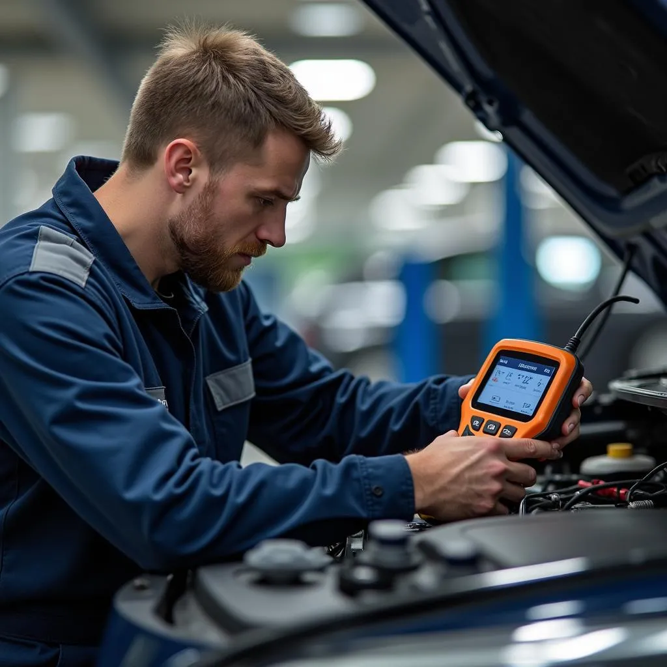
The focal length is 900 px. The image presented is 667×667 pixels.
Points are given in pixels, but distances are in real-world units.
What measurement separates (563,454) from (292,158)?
27.6 inches

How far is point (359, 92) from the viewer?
670cm

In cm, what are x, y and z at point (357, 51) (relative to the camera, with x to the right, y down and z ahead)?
(15, -176, 561)

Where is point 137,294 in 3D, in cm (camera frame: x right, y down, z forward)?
(-25, -5, 113)

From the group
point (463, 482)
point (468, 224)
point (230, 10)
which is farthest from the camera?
point (468, 224)

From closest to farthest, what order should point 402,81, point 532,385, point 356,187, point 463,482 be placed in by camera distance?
point 463,482 → point 532,385 → point 402,81 → point 356,187

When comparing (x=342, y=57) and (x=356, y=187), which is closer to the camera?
(x=342, y=57)

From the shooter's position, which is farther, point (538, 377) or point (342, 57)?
point (342, 57)

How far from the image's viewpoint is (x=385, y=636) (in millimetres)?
630

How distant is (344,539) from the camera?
999 mm

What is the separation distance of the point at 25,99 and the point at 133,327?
6.50 meters

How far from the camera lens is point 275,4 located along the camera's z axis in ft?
15.9

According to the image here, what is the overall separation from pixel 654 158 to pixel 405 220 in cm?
1476

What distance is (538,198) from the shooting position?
1141 centimetres

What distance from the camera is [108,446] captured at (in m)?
0.89

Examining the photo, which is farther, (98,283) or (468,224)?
(468,224)

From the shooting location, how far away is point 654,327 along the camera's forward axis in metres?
5.89

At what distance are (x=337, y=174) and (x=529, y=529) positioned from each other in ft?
33.1

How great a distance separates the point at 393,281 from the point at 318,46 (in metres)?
4.09

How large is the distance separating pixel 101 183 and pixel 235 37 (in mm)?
294

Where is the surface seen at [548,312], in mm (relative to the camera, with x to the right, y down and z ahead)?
(1465, -140, 6133)

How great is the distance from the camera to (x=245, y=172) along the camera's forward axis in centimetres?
119

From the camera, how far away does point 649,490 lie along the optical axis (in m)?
1.23
